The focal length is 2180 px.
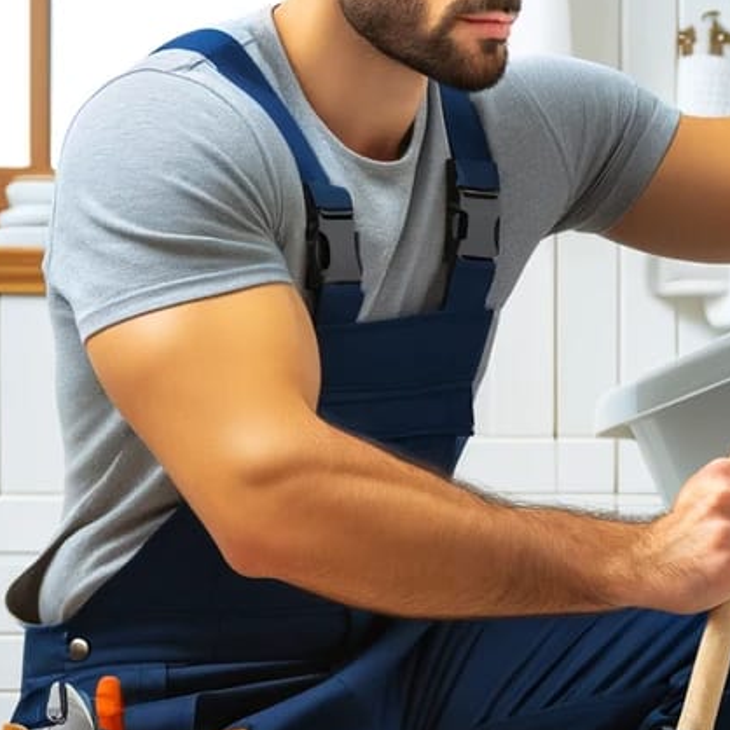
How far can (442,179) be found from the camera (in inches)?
69.8

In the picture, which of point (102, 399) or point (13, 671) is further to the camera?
point (13, 671)

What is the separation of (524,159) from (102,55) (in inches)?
48.9

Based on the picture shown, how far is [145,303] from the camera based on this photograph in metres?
1.52

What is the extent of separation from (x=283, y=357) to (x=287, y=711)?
29cm

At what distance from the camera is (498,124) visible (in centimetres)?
184

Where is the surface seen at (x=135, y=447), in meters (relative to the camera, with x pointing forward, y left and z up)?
(1.67, 0.17, -0.06)

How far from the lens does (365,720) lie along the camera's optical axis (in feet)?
5.42

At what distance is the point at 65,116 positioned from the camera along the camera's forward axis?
2953 mm

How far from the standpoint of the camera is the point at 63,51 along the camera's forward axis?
117 inches

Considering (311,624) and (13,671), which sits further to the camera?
(13,671)

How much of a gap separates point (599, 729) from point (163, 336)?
506mm

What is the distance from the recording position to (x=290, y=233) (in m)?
1.63

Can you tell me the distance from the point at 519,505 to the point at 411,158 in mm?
369

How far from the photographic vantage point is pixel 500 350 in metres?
2.75

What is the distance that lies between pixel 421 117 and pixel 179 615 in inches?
17.8

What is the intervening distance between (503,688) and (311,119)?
48 cm

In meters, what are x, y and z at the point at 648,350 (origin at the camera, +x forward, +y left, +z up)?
(2.78, -0.36, 0.02)

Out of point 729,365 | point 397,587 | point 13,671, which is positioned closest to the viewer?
point 397,587

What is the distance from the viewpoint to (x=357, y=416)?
1699 mm

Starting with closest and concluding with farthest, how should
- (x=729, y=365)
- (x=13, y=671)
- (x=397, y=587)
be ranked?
(x=397, y=587) → (x=729, y=365) → (x=13, y=671)

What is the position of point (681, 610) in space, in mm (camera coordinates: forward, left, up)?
(1489, -218, -169)
